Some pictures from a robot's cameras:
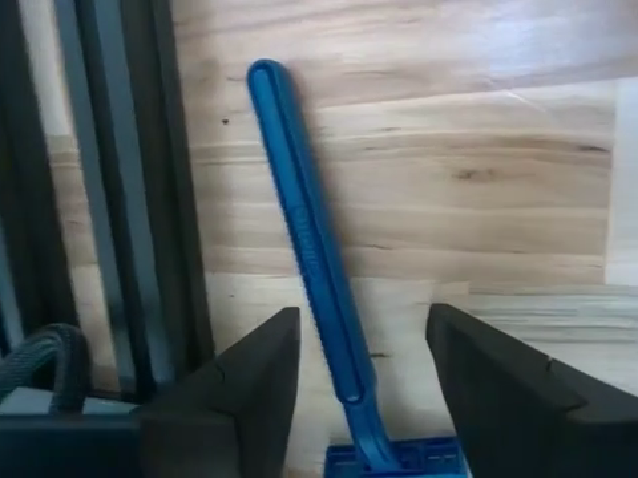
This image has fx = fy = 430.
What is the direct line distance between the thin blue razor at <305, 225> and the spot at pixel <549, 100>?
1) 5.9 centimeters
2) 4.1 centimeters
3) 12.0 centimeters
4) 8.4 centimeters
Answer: 1) 5.9 centimeters
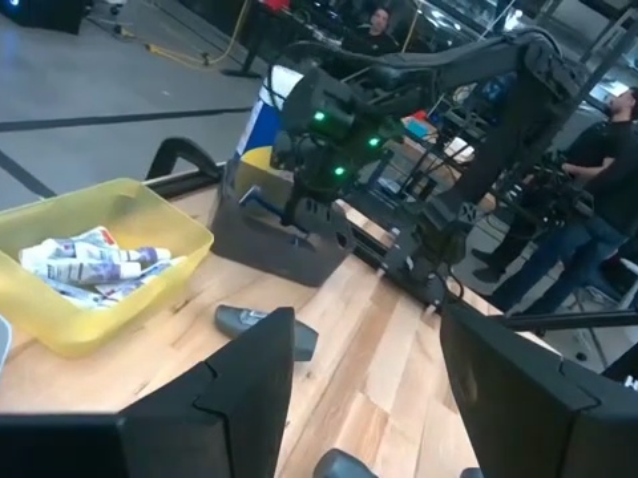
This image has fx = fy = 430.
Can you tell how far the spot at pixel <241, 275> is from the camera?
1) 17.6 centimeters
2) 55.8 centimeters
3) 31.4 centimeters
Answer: 2) 55.8 centimeters
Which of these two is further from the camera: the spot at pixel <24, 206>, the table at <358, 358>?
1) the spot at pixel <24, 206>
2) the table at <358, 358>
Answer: 2) the table at <358, 358>
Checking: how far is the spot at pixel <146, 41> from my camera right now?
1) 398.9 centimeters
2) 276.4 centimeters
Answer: 1) 398.9 centimeters
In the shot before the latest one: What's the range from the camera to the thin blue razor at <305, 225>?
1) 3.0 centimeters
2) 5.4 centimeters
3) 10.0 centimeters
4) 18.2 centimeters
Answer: 3) 10.0 centimeters
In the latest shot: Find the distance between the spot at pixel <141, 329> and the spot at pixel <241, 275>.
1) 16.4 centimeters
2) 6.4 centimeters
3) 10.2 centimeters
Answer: 1) 16.4 centimeters
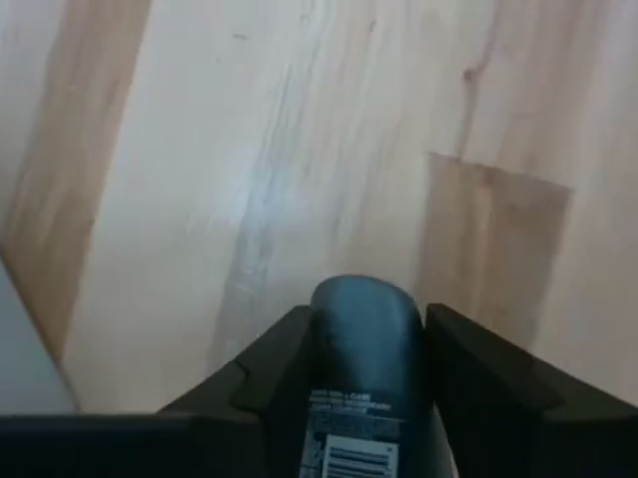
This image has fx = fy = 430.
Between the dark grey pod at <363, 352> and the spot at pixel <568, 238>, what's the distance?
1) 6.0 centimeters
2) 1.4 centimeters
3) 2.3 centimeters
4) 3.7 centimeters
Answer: 1) 6.0 centimeters
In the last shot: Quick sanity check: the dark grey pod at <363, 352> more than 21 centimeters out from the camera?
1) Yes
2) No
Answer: 2) No
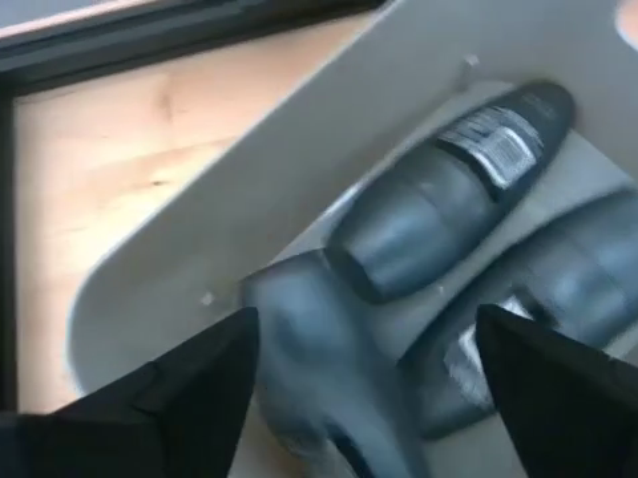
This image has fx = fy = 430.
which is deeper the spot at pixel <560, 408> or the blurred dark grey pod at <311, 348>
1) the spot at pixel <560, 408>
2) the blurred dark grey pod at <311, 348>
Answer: 2) the blurred dark grey pod at <311, 348>
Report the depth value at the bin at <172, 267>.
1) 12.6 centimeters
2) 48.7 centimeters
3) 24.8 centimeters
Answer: 1) 12.6 centimeters
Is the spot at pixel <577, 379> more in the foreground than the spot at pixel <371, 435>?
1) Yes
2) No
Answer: 1) Yes
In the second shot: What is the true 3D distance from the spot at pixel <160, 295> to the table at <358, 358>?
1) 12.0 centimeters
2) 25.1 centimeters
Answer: 2) 25.1 centimeters
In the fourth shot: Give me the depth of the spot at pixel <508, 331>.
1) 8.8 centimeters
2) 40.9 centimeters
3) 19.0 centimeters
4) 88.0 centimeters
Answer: 1) 8.8 centimeters
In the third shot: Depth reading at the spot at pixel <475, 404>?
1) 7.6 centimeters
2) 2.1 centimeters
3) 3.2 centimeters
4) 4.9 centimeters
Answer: 1) 7.6 centimeters
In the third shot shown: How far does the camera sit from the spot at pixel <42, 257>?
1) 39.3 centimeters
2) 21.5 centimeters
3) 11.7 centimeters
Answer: 3) 11.7 centimeters
